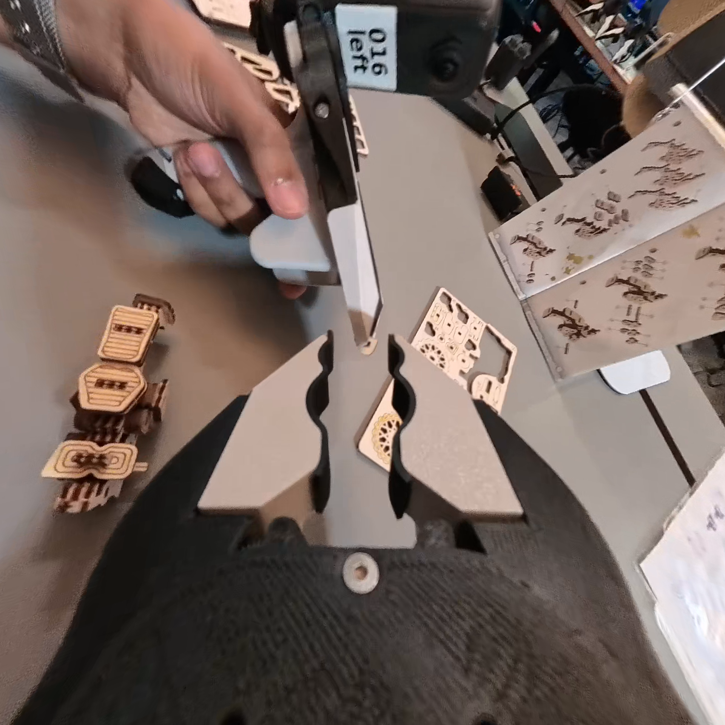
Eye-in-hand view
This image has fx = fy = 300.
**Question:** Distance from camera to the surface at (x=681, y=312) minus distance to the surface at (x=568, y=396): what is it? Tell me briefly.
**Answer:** Approximately -5.7 cm.

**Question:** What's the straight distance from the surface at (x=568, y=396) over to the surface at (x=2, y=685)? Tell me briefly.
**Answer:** I'd say 37.7 cm.

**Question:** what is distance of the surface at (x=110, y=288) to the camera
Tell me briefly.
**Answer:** Maybe 15.9 cm.

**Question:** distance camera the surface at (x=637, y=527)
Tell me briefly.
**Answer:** Its depth is about 26.2 cm.

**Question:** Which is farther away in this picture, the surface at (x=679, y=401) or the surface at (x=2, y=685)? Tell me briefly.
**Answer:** That's the surface at (x=679, y=401).

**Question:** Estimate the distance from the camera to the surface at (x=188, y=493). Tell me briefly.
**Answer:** Its depth is about 6.6 cm.

